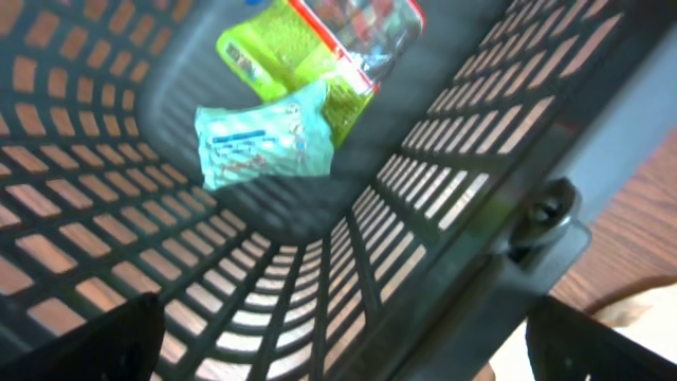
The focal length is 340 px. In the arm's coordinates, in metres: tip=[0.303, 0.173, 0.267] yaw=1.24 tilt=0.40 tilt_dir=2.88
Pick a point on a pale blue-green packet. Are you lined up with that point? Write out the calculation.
Pale blue-green packet: at (264, 143)
Spot straight below the gripper: (346, 212)
Error right in the picture ≈ -0.073 m
Error up in the picture ≈ 0.065 m
Picture right, in the arm's axes = (cos(yaw), sin(yaw)) = (cos(1.24), sin(1.24)) = (0.325, 0.946)
Picture up, in the arm's axes = (-sin(yaw), cos(yaw)) = (-0.946, 0.325)
Move = error right × picture right + error up × picture up = -0.073 × (0.325, 0.946) + 0.065 × (-0.946, 0.325) = (-0.085, -0.048) m
Target = tip + move = (0.303, 0.173) + (-0.085, -0.048) = (0.218, 0.125) m
Distance to move = √((-0.085)² + (-0.048)²) = 0.098 m
Lined up (within 0.02 m)? 0.098 ≥ 0.02, so no
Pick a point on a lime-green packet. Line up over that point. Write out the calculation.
Lime-green packet: at (277, 52)
Spot straight below the gripper: (346, 212)
Error right in the picture ≈ -0.064 m
Error up in the picture ≈ 0.148 m
Picture right, in the arm's axes = (cos(yaw), sin(yaw)) = (cos(1.24), sin(1.24)) = (0.325, 0.946)
Picture up, in the arm's axes = (-sin(yaw), cos(yaw)) = (-0.946, 0.325)
Move = error right × picture right + error up × picture up = -0.064 × (0.325, 0.946) + 0.148 × (-0.946, 0.325) = (-0.161, -0.012) m
Target = tip + move = (0.303, 0.173) + (-0.161, -0.012) = (0.142, 0.161) m
Distance to move = √((-0.161)² + (-0.012)²) = 0.161 m
Already lined up (within 0.02 m)? 0.161 ≥ 0.02, so no
